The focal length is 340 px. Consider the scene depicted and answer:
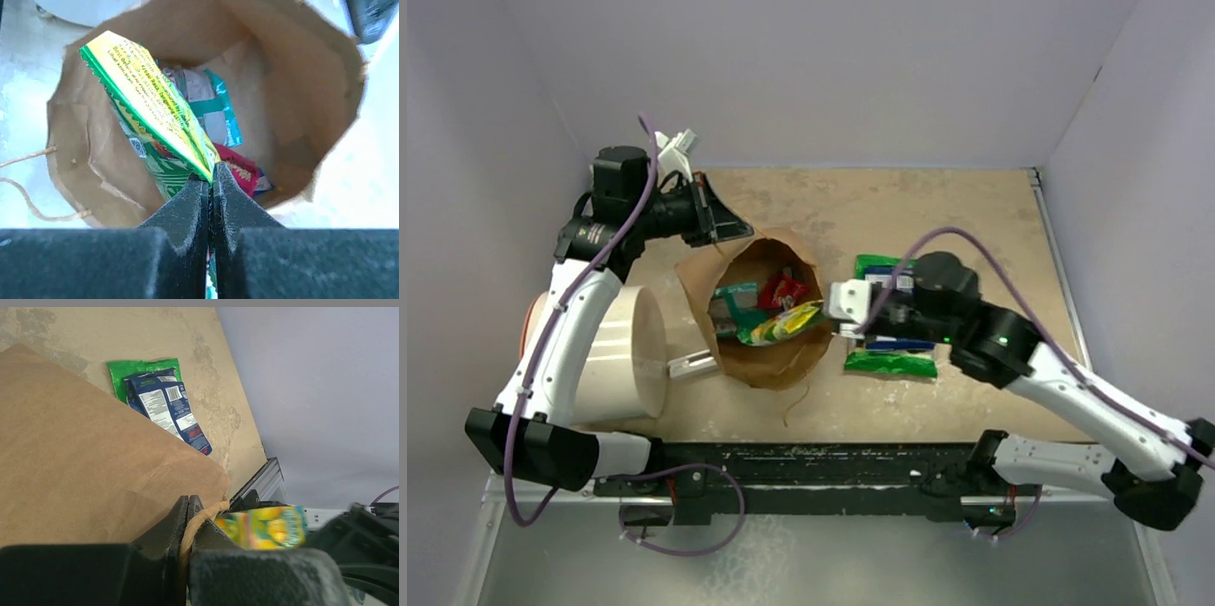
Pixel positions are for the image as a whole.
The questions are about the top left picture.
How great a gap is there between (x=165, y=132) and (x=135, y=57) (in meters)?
0.030

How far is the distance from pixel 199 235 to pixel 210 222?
0.40 inches

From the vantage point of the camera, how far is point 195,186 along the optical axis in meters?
0.112

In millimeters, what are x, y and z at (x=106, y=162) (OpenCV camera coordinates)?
(-97, 13, 360)

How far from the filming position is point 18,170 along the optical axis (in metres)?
0.411

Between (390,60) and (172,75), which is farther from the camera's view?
(390,60)

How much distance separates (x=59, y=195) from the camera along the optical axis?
42.3cm

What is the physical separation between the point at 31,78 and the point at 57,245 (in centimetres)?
47.2

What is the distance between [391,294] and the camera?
0.100 ft

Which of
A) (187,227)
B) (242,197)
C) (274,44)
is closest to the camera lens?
(187,227)

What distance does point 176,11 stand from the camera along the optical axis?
31.9cm

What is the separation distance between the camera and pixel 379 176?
70.1 cm

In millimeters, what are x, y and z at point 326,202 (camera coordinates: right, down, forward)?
(231, 96, 613)

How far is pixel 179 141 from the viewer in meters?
0.121

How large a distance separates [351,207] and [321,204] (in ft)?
0.248

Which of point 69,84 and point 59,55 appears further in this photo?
point 59,55

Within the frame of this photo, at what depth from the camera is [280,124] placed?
535 mm

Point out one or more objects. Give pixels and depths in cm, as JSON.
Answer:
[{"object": "packet", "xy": [152, 110], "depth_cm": 11.9}]
